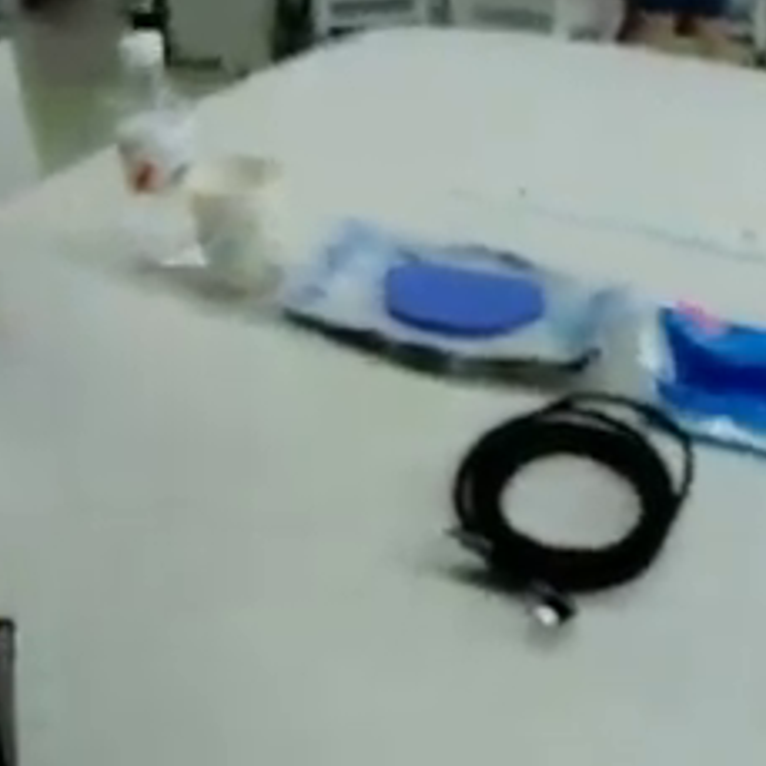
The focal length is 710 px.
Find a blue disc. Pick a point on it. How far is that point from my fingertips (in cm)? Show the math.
Where the fingertips would meet: pixel (469, 610), depth ≈ 12.8 cm
Blue disc: pixel (449, 299), depth ≈ 44.4 cm
Forward = object depth − fingertip depth = 44.4 − 12.8 = 31.6 cm
Right of the fingertips ≈ 1.3 cm
Down from the fingertips ≈ -6.8 cm
Total distance = √(forward² + right² + down²) = √(31.6² + 1.3² + (-6.8)²) = 32.3 cm
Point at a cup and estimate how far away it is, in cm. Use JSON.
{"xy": [219, 199], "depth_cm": 44.0}
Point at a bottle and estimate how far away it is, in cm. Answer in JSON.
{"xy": [152, 108], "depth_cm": 46.6}
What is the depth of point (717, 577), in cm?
27.8
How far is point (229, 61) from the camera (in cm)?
367.9
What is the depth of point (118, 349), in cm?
44.2
